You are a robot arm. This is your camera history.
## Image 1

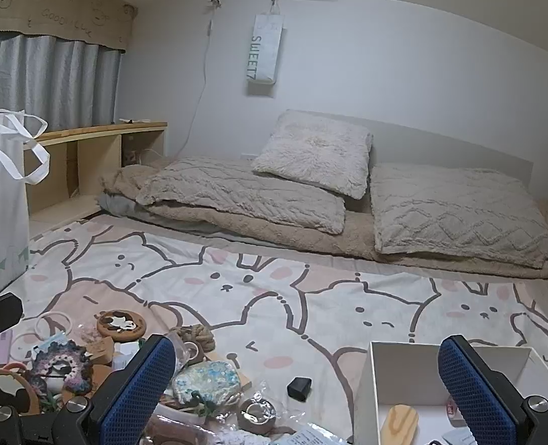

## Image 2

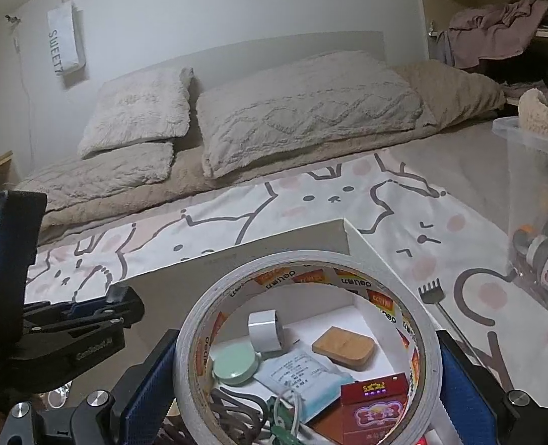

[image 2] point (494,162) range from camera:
58.4 centimetres
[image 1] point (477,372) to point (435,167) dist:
115.2 centimetres
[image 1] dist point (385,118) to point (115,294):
112.6 centimetres
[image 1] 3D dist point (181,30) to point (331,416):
152.0 centimetres
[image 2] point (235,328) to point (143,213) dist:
56.6 centimetres
